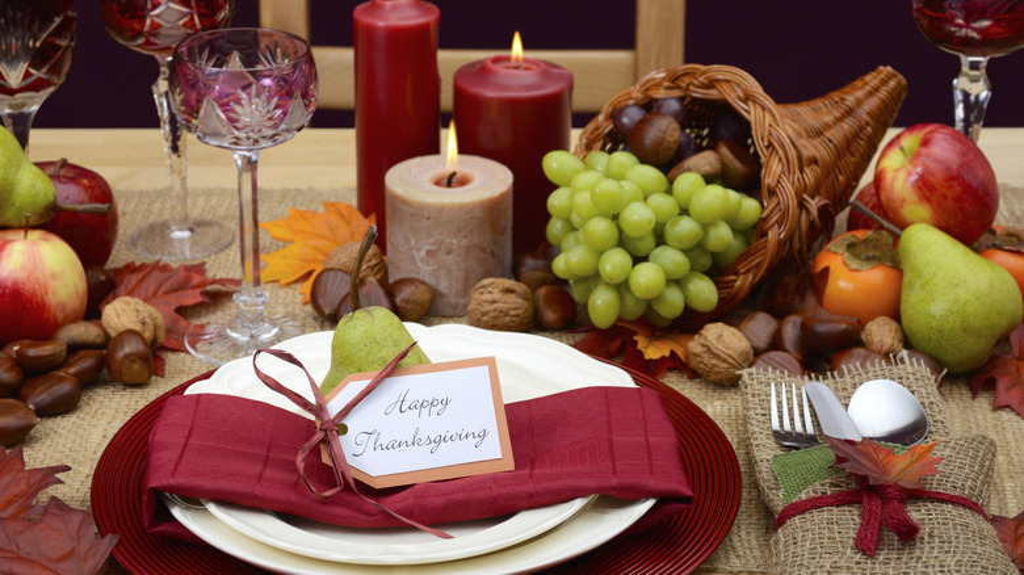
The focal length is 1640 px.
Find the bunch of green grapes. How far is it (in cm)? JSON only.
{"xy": [641, 236], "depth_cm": 94.6}
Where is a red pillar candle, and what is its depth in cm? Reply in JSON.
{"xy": [515, 129], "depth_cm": 107.1}
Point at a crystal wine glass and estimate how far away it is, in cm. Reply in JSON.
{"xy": [244, 122], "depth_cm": 90.3}
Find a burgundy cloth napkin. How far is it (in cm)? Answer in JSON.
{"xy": [540, 450], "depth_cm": 77.5}
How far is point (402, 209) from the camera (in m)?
1.009
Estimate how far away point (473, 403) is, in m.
0.778
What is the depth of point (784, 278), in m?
0.998
